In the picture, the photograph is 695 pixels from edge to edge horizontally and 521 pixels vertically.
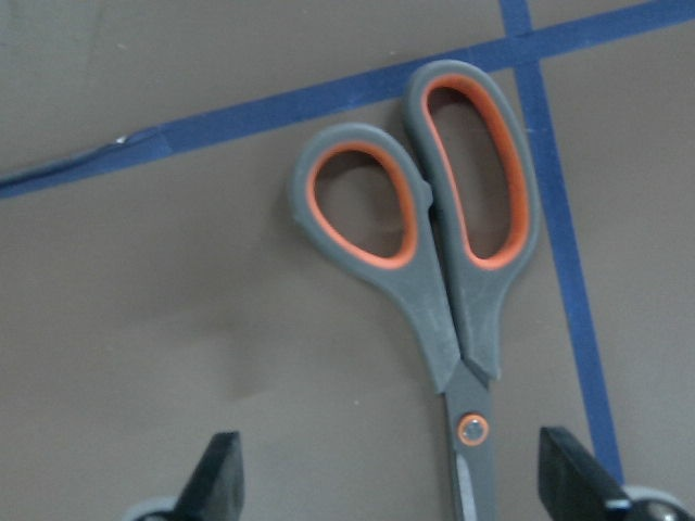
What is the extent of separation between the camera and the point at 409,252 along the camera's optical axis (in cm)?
15.7

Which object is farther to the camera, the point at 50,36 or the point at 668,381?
the point at 668,381

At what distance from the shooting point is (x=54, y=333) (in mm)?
152

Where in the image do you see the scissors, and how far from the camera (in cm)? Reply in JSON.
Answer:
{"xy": [457, 272], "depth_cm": 16.0}

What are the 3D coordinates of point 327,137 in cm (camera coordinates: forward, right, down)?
(15.3, -0.7, -3.8)

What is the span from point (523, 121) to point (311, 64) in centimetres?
7.4

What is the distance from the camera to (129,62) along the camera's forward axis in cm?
14.9

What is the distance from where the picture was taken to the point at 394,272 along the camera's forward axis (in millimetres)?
156

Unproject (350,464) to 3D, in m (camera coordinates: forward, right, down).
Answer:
(0.172, 0.000, 0.069)

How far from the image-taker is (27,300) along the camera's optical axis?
5.92 inches

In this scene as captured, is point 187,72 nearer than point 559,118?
Yes

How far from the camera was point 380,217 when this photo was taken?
0.17 meters

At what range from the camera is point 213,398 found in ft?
0.53

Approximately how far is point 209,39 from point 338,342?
0.10 m

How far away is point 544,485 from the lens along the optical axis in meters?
0.14

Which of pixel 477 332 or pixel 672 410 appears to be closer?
pixel 477 332

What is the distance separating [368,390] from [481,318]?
4.5 centimetres
